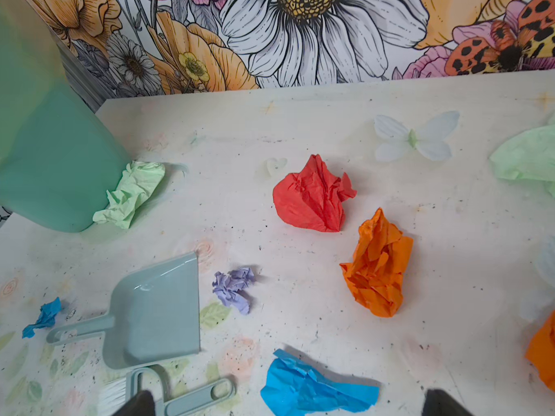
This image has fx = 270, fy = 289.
Prompt: left or right to line up w/ the lilac scrap @ (230, 283)?
Response: Left.

Prompt: left or right to line up w/ the dustpan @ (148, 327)?
Response: Left.

Prompt: Along the tool's pointing axis, how far past the tip is the dustpan?
Response: 20.7 centimeters.

Prompt: how far in front of the tool tip is the lilac scrap @ (230, 283), along the approach
Response: 20.1 centimeters.

